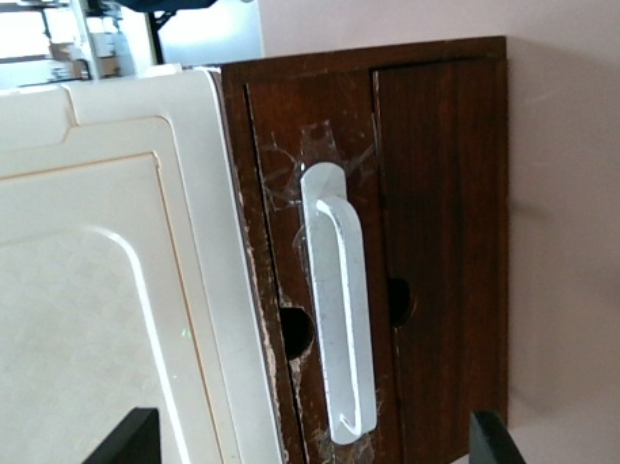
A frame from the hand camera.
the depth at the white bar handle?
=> 34.7 centimetres
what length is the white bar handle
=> 18.7 centimetres
